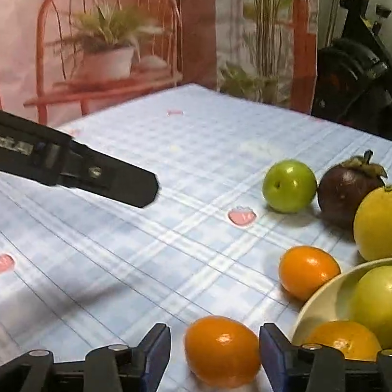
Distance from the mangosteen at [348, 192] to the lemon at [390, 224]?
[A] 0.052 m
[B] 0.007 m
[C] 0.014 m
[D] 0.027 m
[A]
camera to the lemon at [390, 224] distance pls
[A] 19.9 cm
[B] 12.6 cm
[A]
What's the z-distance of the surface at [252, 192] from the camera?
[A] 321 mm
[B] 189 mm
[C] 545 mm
[A]
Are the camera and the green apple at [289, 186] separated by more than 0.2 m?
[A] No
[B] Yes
[B]
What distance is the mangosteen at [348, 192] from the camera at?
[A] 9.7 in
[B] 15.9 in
[A]
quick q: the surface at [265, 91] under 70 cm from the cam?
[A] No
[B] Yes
[A]
